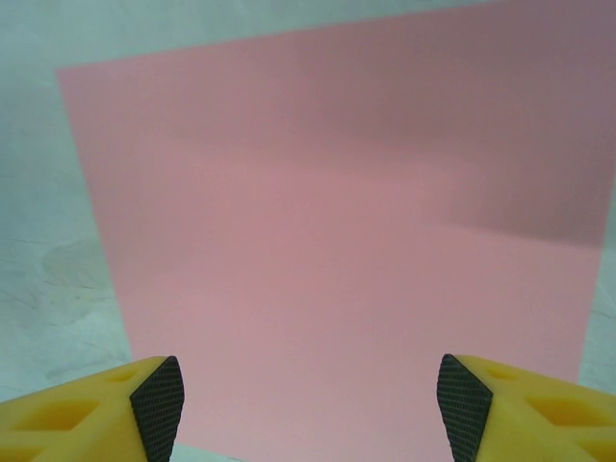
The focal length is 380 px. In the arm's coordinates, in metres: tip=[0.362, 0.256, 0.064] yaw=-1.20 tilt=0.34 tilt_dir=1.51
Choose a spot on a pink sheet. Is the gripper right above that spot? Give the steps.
Pink sheet: pixel (334, 207)
Spot straight below the gripper: (353, 281)
Offset right in the image ≈ -0.007 m
Offset up in the image ≈ 0.029 m
Image right, in the arm's axes = (cos(yaw), sin(yaw)) = (cos(-1.20), sin(-1.20)) = (0.362, -0.932)
Image up, in the arm's axes = (-sin(yaw), cos(yaw)) = (0.932, 0.362)
Move = offset right × image right + offset up × image up = -0.007 × (0.362, -0.932) + 0.029 × (0.932, 0.362) = (0.024, 0.017) m
New position = tip + move = (0.362, 0.256) + (0.024, 0.017) = (0.386, 0.273) m
Distance to move = √(0.024² + 0.017²) = 0.029 m
Lined up (within 0.02 m)? 0.029 ≥ 0.02, so no
